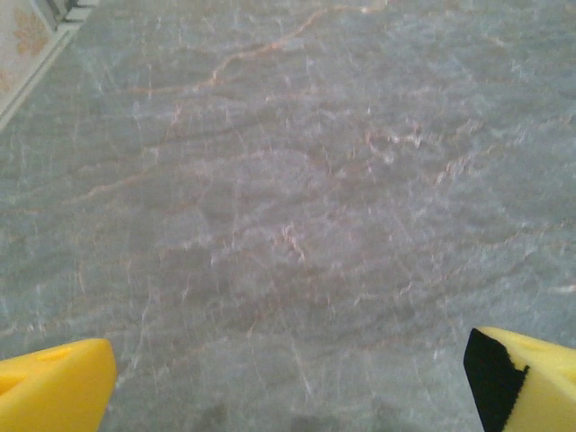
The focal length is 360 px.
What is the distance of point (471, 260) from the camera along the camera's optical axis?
185mm

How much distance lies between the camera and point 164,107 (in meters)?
0.26

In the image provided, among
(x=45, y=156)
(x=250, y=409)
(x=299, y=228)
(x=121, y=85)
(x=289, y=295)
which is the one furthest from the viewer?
(x=121, y=85)

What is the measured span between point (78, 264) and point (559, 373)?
211 millimetres

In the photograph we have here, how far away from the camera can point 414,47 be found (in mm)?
288

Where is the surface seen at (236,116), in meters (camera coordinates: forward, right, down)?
(0.254, -0.034, -0.072)

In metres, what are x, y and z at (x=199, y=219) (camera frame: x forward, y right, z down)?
(0.208, -0.049, 0.001)

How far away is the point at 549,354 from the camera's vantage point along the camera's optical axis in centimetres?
7.4

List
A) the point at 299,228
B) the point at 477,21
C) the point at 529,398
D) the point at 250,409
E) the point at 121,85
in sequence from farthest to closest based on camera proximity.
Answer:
the point at 477,21
the point at 121,85
the point at 299,228
the point at 250,409
the point at 529,398

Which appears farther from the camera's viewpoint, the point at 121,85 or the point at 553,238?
the point at 121,85

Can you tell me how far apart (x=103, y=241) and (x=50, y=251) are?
3.0 cm

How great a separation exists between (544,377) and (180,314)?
0.496 ft

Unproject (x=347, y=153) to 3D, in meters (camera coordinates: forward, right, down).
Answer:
(0.229, 0.042, -0.041)

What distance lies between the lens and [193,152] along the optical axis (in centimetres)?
23.7

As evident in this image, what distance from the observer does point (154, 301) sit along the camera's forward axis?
182mm

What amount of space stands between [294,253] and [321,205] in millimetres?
35

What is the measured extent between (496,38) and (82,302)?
356mm

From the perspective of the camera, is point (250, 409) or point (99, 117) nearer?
point (250, 409)

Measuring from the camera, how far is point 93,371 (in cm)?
8.2

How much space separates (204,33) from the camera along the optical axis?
1.035 ft

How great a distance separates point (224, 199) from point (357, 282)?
9.2cm

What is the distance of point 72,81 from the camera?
0.944ft

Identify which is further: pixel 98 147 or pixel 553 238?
pixel 98 147
